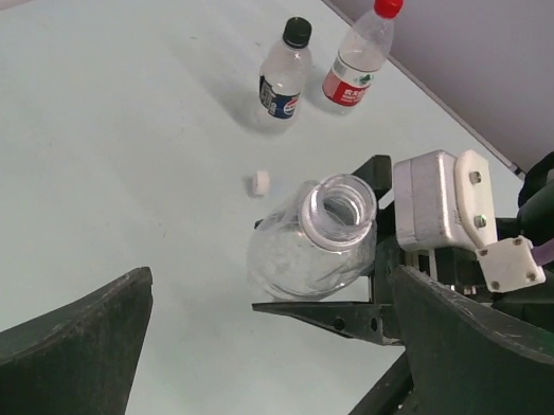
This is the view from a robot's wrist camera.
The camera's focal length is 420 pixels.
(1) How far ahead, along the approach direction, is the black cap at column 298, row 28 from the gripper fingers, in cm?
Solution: 37.7 centimeters in the pointing direction.
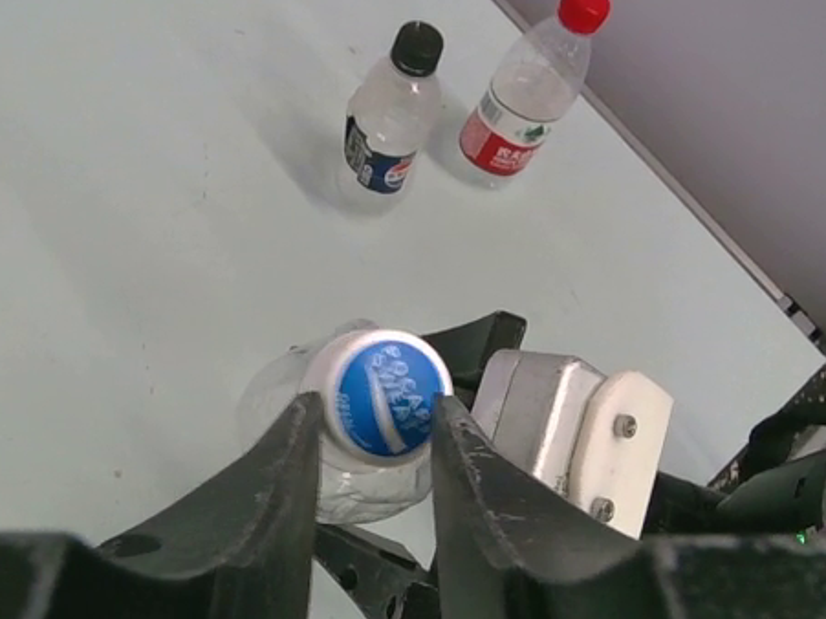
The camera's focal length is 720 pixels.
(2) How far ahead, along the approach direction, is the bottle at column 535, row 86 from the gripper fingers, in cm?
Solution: 38.0 centimeters in the pointing direction.
